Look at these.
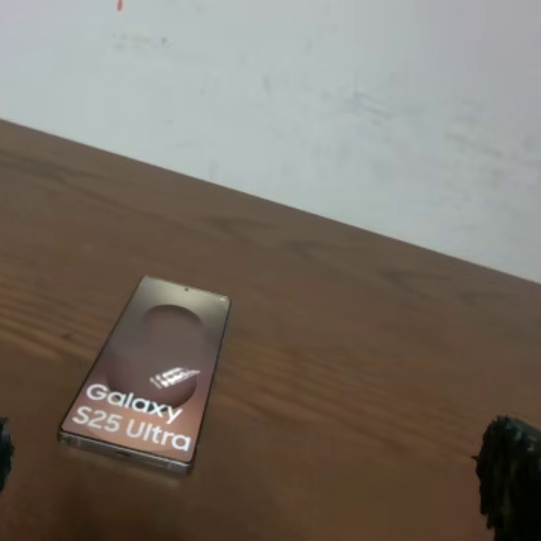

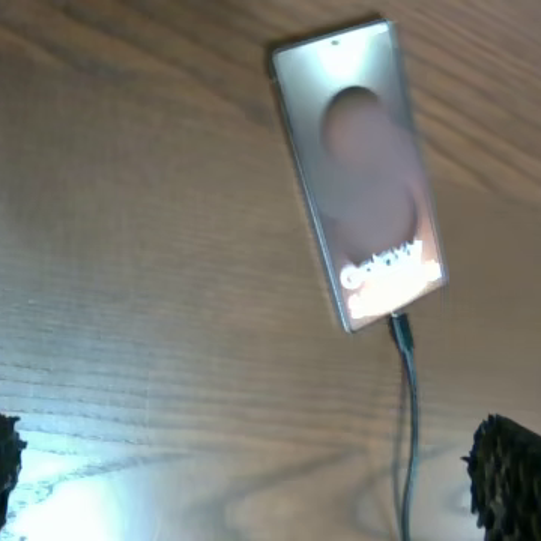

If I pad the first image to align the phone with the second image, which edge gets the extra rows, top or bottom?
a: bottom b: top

a

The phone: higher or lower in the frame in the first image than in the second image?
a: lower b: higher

a

